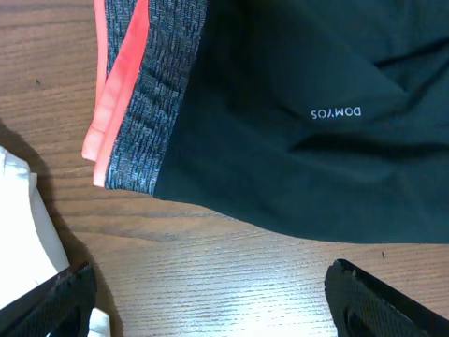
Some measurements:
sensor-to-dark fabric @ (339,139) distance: 238 mm
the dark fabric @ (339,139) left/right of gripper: right
